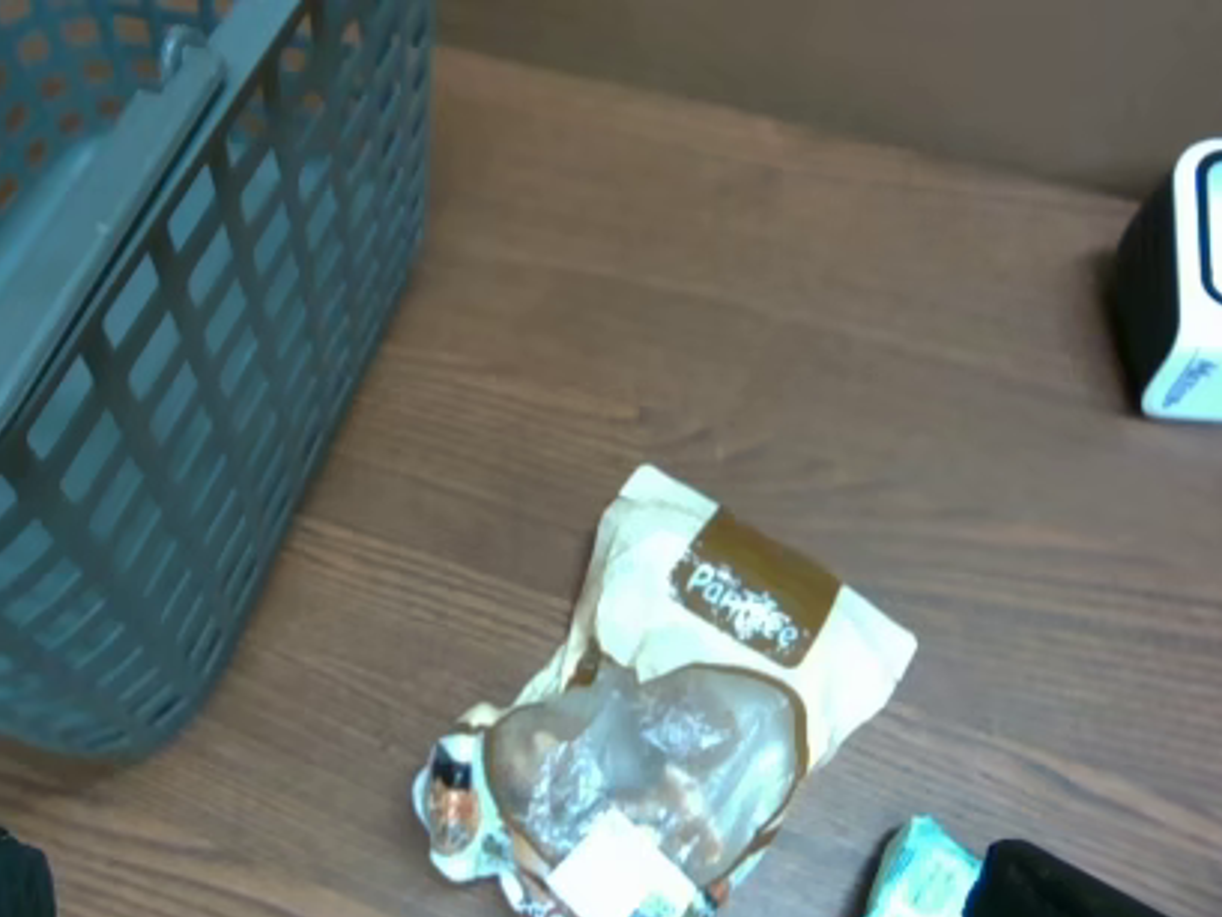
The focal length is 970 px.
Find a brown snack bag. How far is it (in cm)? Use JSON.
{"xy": [605, 793], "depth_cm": 38.8}
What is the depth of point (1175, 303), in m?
0.477
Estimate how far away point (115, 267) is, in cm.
23.9
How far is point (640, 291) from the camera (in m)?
0.561
